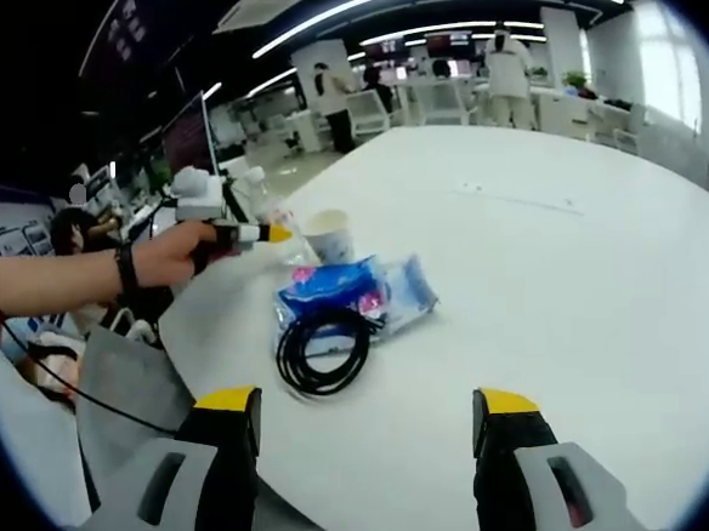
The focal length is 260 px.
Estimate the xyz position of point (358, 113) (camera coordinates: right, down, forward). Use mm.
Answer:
(39, -1689, 2491)

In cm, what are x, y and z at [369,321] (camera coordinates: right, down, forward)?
(1.7, 6.2, 27.9)

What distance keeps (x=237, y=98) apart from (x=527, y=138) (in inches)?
206.45

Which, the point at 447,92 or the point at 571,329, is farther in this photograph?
the point at 447,92

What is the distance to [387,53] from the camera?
8.486ft

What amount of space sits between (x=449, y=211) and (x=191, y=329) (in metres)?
0.53

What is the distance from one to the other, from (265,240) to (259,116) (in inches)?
200.37

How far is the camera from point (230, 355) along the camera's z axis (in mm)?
329

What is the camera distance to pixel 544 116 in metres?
1.89

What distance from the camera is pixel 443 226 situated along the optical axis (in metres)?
0.42

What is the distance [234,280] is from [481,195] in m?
0.52

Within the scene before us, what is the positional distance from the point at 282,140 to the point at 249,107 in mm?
1180

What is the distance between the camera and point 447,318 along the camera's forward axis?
0.936ft

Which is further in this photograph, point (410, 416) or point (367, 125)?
point (367, 125)

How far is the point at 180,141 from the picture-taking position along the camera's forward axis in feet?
1.82

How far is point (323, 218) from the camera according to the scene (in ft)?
1.25

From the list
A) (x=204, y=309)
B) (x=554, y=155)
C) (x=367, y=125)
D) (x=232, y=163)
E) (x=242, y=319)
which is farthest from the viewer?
(x=367, y=125)

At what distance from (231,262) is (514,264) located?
21.55 inches

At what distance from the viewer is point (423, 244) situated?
397mm

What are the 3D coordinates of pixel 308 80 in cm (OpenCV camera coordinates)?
(-83.8, -333.8, 370.3)

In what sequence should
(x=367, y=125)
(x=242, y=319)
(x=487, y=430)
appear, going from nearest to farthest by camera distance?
(x=487, y=430) < (x=242, y=319) < (x=367, y=125)

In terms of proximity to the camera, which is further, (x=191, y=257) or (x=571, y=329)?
(x=191, y=257)

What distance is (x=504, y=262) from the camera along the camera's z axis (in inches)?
12.62
